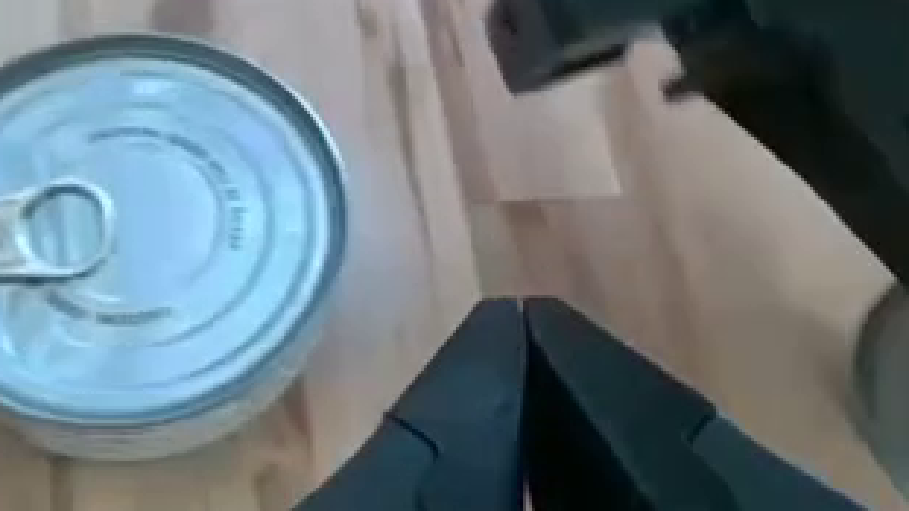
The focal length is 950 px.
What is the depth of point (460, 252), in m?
0.232
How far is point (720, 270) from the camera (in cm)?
24.5
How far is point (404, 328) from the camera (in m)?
0.220
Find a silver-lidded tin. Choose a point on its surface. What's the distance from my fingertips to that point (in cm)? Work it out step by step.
Where the fingertips would meet: at (535, 338), depth ≈ 10.9 cm
Silver-lidded tin: at (121, 200), depth ≈ 18.9 cm
Ahead = object depth − fingertip depth = 18.9 − 10.9 = 8.0 cm
Right of the fingertips ≈ -7.5 cm
Down from the fingertips ≈ -1.4 cm
Distance = √(ahead² + right² + down²) = √(8.0² + (-7.5)² + (-1.4)²) = 11.1 cm
